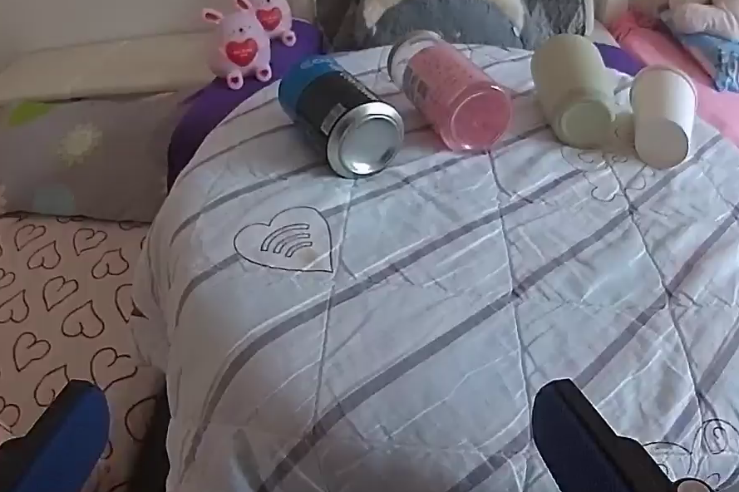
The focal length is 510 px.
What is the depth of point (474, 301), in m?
0.294
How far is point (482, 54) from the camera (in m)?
0.599
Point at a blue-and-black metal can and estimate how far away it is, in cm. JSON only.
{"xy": [344, 119], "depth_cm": 36.6}
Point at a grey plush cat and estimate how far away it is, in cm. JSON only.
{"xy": [483, 10], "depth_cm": 101.5}
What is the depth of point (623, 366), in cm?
24.5
